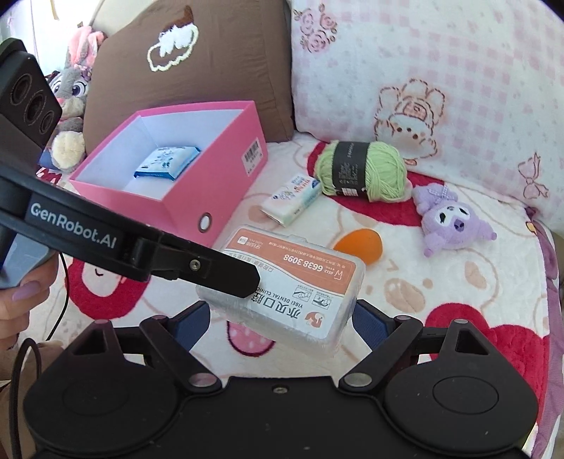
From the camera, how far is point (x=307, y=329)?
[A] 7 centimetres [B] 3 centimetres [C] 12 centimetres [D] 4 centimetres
C

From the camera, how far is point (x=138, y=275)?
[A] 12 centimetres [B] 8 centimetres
B

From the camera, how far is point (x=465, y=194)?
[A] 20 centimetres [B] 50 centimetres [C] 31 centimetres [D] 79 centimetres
C

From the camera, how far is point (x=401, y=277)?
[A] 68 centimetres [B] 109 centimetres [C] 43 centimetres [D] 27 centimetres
D

